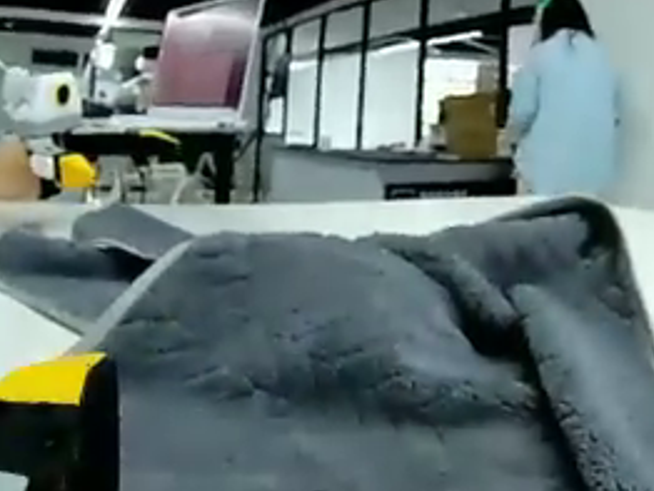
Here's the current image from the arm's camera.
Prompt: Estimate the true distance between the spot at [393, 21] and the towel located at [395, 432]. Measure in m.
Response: 5.164 m.

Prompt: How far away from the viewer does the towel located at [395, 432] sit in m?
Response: 0.203 m.

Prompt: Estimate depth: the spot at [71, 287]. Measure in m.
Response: 0.346 m.

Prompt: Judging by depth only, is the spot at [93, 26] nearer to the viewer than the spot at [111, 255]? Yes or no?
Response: No.

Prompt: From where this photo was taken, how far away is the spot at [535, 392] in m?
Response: 0.216 m.

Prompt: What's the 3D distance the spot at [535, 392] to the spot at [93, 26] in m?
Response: 6.304 m.

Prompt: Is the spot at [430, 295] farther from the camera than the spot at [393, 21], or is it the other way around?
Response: The spot at [393, 21].

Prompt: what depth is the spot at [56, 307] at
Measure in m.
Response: 0.314 m.

